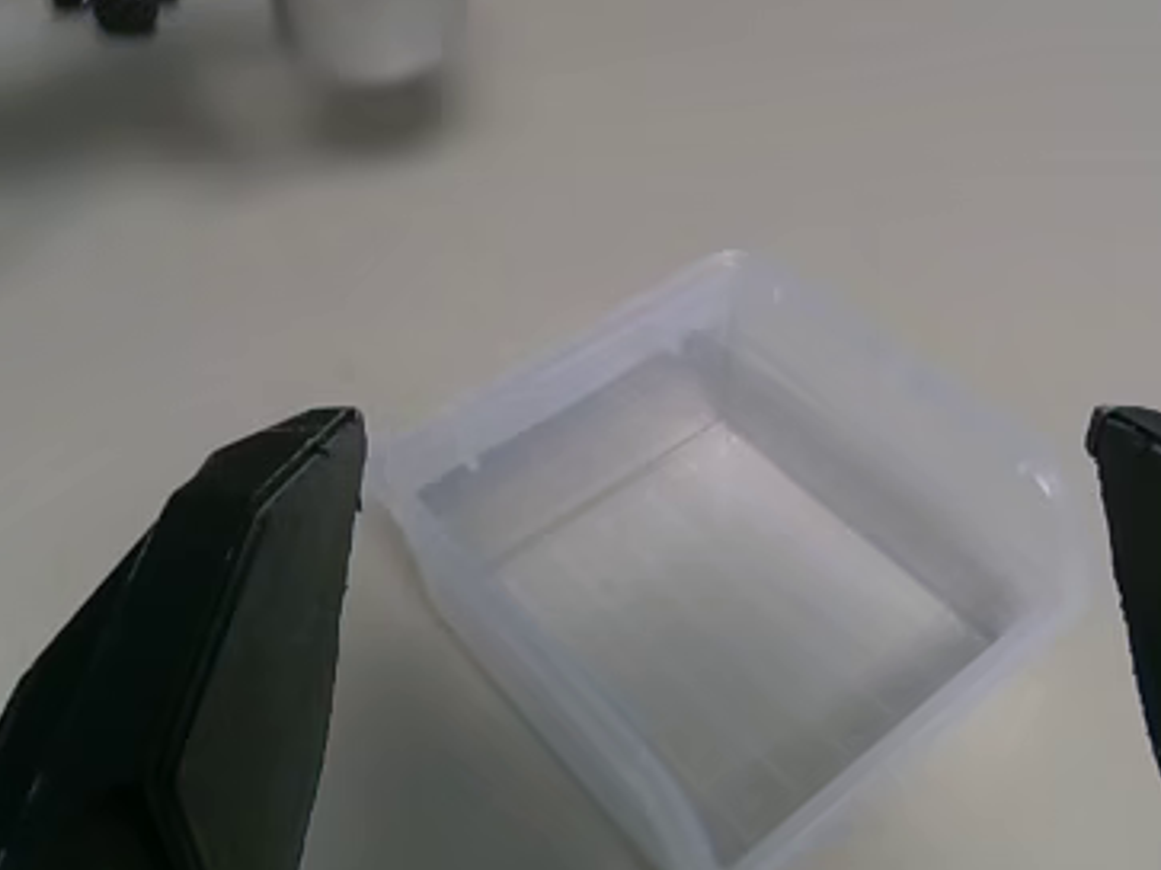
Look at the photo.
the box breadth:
12.3 cm.
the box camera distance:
28.3 cm.
